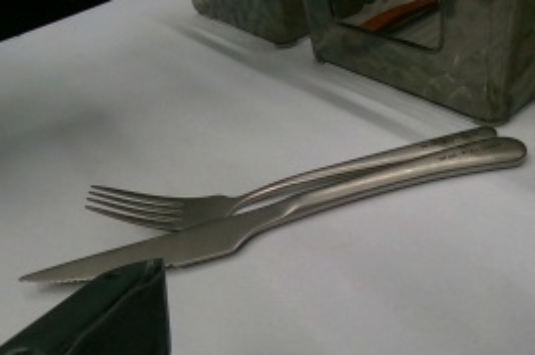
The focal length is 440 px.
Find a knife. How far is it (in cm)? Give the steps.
Pixel: (210, 241)
Edges: (70, 281), (523, 147)
Apparent span = sqrt((523 - 70)^2 + (281 - 147)^2) = 472 px
Physical span: about 20.8 cm
Distance from the camera = focal length * physical span / apparent span = 440 * 20.8 / 472 = 19.4 cm
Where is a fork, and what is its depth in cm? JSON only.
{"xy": [170, 214], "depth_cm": 20.8}
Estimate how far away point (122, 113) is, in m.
0.298
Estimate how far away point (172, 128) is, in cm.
27.3
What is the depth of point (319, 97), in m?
0.265
